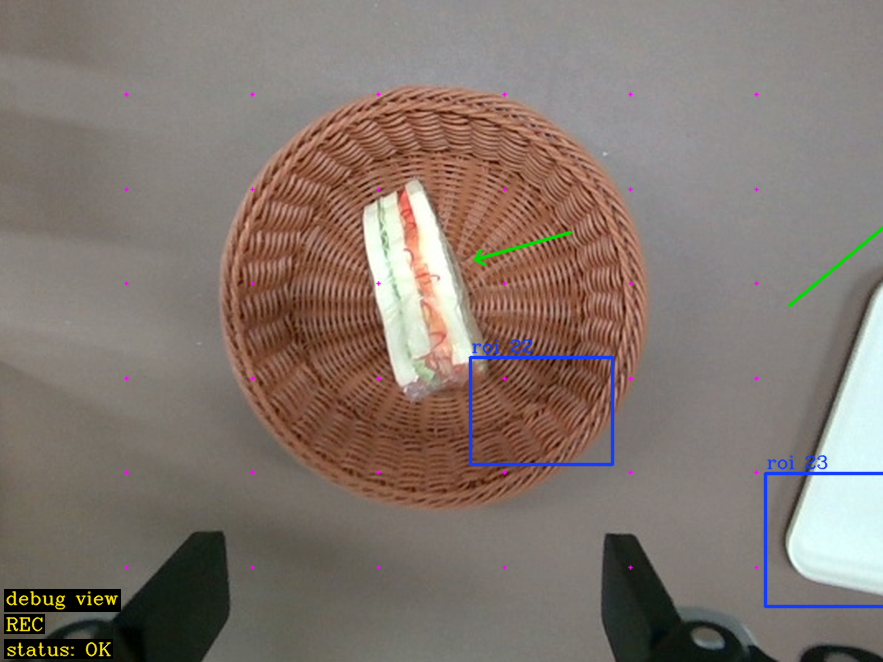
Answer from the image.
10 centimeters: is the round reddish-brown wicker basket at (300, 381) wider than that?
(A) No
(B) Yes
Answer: B
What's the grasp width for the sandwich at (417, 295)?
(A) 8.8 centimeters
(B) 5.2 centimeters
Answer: B
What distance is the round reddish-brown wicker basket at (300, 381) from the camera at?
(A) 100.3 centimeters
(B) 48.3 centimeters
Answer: B
